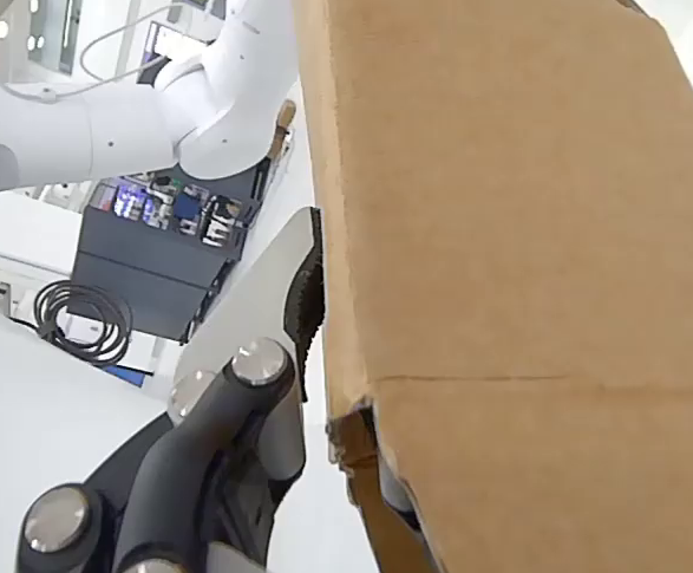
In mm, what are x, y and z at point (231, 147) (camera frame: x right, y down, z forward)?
(-106, -122, 505)

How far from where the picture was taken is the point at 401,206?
0.264ft

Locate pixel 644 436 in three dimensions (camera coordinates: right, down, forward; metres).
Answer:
(0.036, 0.019, 0.068)

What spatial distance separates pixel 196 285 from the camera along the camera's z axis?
4.099 metres

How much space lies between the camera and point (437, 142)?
3.41 inches

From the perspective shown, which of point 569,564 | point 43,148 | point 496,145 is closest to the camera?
point 569,564

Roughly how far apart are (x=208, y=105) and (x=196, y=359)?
0.426 m

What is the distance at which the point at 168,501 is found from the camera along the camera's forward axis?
0.071 metres

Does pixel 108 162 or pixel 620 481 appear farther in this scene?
pixel 108 162

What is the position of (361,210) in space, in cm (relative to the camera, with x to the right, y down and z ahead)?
(0.1, -1.0, 7.9)

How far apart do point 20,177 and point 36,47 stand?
23.037ft

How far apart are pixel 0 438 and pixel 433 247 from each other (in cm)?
32.7

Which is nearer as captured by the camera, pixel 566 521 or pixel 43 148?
pixel 566 521

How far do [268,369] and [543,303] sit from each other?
0.041m

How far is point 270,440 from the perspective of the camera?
0.283ft

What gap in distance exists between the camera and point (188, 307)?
4.139m

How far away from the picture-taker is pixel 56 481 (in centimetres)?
33.1

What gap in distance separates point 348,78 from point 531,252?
0.129 feet

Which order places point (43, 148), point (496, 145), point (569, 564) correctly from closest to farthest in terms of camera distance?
point (569, 564), point (496, 145), point (43, 148)

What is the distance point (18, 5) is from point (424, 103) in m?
7.519

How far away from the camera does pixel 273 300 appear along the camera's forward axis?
105 mm

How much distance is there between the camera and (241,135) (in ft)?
1.627
